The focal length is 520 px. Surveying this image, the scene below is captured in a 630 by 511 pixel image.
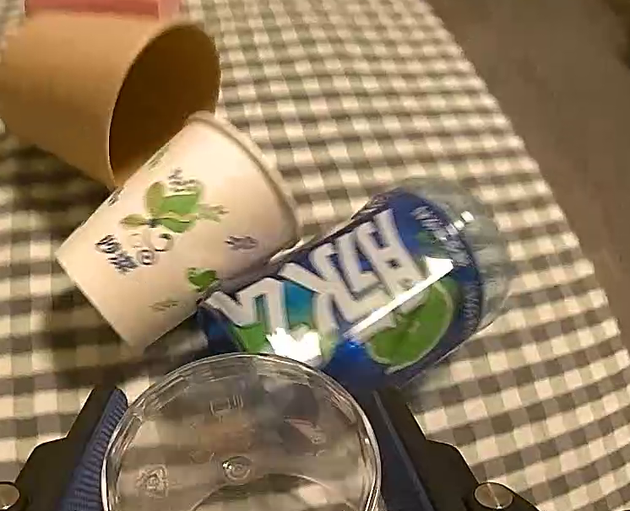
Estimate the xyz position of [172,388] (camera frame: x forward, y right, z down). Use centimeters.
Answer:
(12.0, -3.4, 3.3)

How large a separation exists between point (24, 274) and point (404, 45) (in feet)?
0.961

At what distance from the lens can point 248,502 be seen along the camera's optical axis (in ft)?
0.607

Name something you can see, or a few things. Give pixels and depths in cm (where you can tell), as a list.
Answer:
- clear cup [243, 497]
- blue bottle [353, 299]: 16.6 cm

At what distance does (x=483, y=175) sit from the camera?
296 mm

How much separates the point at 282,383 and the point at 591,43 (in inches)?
69.98

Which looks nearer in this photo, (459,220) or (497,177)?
(459,220)

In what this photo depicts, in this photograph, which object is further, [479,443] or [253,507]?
[479,443]

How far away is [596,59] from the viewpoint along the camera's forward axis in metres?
1.393

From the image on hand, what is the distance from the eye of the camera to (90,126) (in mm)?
192

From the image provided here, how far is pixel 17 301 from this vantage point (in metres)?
0.209

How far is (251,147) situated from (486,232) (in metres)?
0.094

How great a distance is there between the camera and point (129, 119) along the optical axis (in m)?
0.253

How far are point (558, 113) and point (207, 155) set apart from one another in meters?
1.244

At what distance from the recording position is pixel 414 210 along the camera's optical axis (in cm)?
18.8

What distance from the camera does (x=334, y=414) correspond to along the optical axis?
0.402 ft

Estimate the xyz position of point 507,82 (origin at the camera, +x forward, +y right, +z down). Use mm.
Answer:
(1209, 498, -436)

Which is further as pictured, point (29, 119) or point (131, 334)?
point (29, 119)
